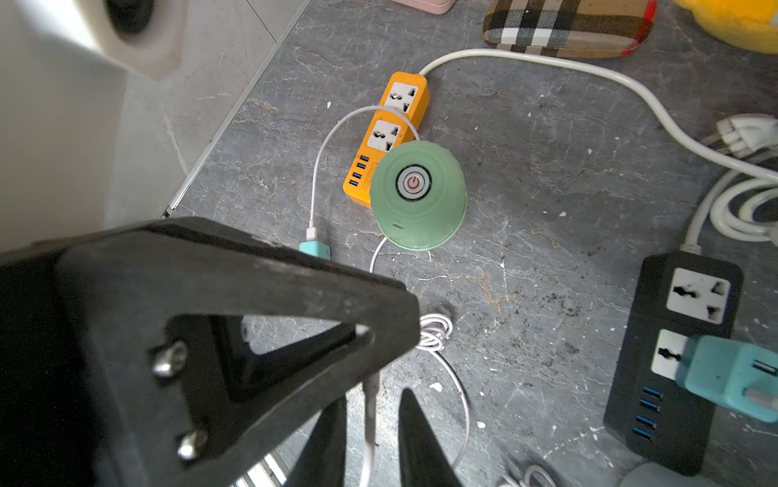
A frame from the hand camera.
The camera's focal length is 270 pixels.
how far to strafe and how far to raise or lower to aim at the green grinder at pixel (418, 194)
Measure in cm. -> 3.3 centimeters right, then 2.4 centimeters up
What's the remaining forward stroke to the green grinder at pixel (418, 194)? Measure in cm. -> 15.0 centimeters
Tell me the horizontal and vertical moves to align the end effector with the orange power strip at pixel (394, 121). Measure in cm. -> 2.1 centimeters right, then 6.5 centimeters up
